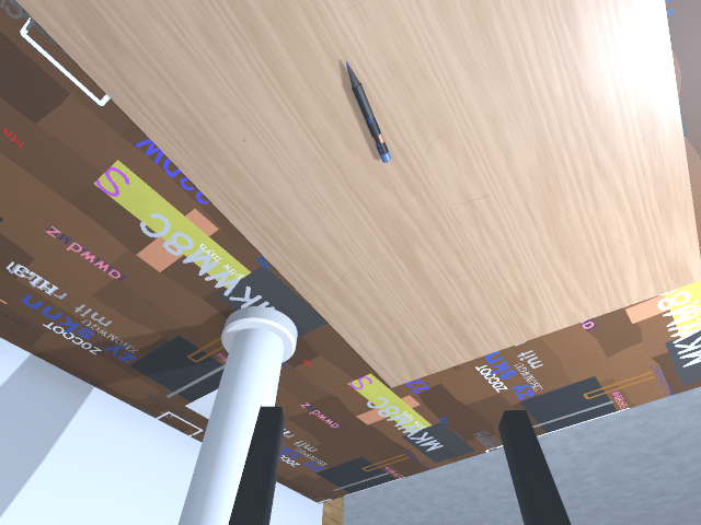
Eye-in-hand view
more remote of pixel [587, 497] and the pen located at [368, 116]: pixel [587, 497]
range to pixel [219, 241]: 0.431 m
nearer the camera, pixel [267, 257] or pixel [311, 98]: pixel [311, 98]
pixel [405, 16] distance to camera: 0.299 m
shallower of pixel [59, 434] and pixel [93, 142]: pixel [93, 142]
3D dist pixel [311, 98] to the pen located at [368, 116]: 0.049 m
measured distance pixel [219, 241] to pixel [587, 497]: 2.716 m
